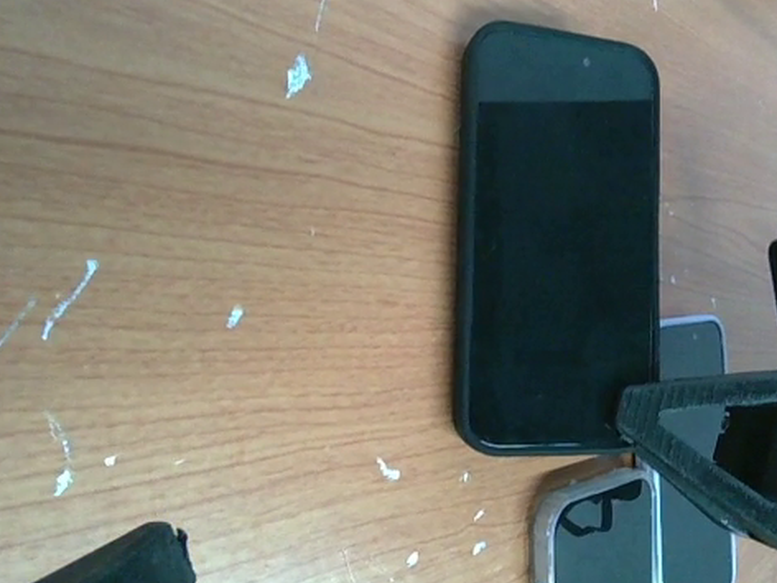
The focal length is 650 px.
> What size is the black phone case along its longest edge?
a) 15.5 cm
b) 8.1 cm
a)
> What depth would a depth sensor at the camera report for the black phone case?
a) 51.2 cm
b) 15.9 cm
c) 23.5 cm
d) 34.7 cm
c)
